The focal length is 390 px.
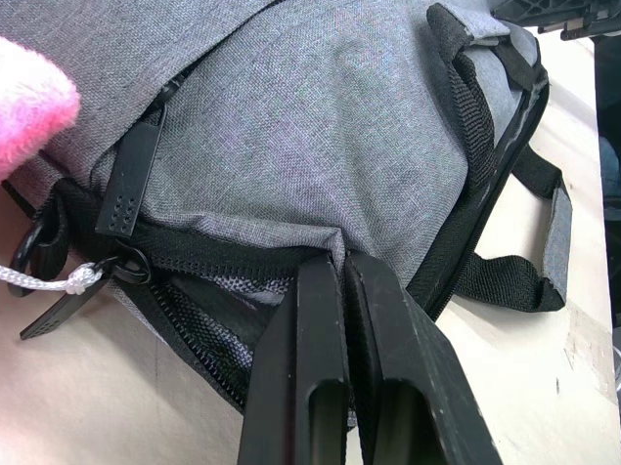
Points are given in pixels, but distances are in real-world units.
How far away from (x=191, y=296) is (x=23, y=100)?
5.1 cm

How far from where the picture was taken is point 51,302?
0.104 meters

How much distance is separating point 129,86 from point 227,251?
45mm

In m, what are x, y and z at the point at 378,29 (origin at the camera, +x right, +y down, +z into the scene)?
(0.022, -0.065, 0.123)

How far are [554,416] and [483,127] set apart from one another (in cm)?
12.2

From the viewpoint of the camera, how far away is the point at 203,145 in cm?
9.5

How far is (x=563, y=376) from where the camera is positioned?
17.2 cm

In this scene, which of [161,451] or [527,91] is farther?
[527,91]

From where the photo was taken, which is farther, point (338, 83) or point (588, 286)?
point (588, 286)

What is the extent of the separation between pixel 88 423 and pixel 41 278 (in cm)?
3.9

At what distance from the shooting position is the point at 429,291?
119 millimetres

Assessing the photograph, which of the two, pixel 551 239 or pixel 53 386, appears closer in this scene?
pixel 53 386

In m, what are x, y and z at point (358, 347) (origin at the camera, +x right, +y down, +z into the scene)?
(0.008, 0.020, 0.068)

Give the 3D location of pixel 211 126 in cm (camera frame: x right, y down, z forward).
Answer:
(-2.4, -2.6, 9.5)

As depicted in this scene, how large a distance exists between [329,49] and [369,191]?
0.138 ft

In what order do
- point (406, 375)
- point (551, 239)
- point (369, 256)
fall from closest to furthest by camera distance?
point (406, 375), point (369, 256), point (551, 239)

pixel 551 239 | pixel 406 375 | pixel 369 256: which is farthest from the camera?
pixel 551 239

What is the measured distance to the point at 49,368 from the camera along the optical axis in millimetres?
99

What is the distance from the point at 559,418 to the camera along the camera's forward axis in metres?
0.158

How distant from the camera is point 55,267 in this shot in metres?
0.091

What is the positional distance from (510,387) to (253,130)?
14.6cm

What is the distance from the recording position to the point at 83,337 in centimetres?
10.5

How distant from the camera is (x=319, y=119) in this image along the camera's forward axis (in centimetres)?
10.1
